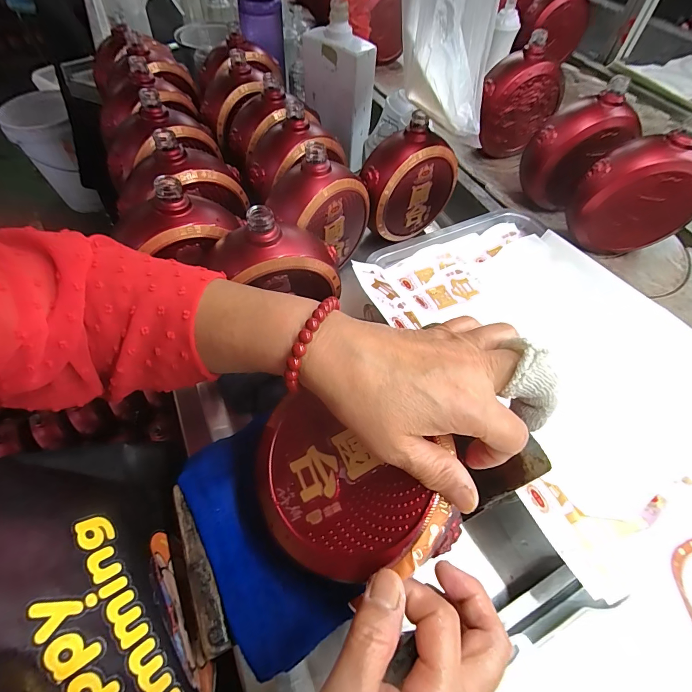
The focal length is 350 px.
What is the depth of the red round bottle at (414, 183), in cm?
46.6
